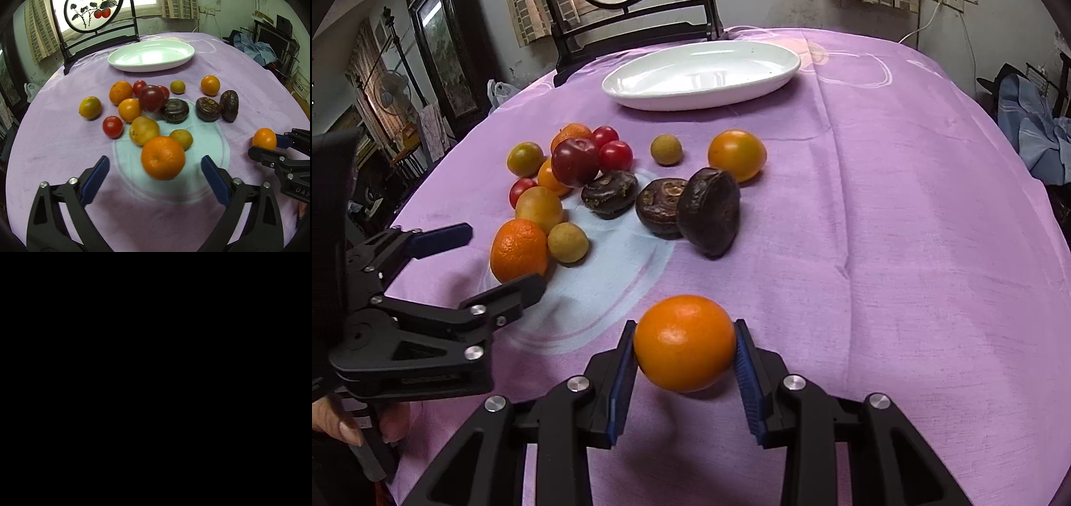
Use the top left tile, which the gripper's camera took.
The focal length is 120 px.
the white oval plate at pixel (150, 56) observed depth = 32.6 centimetres
the surface at (152, 167) distance from lens = 10.3 centimetres
lens-to-dark plum at pixel (151, 98) distance = 14.4 centimetres
farthest of the large orange at pixel (162, 157) and the surface at (83, 54) = the surface at (83, 54)
distance camera to the surface at (87, 80) = 28.5 centimetres
depth of the surface at (104, 62) = 33.6 centimetres
nearest to cam (the surface at (225, 54)|the surface at (240, 64)) = the surface at (240, 64)
camera range to the surface at (210, 59) = 28.8 centimetres
